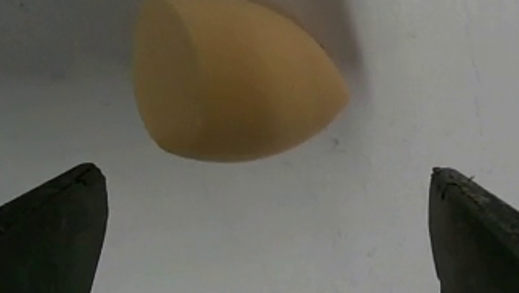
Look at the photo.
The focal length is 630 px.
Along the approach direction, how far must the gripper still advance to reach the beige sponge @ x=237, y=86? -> 1.0cm
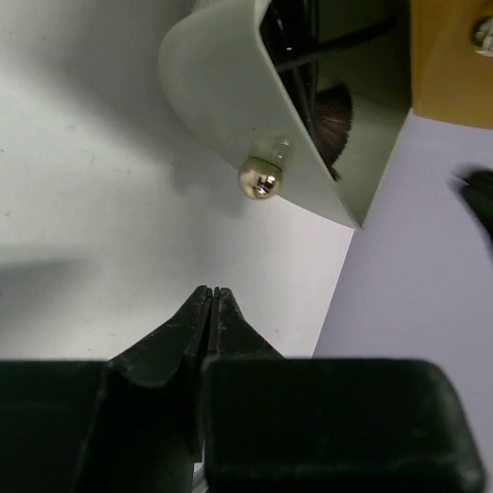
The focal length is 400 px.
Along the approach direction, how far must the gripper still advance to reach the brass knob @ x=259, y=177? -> 7.3cm
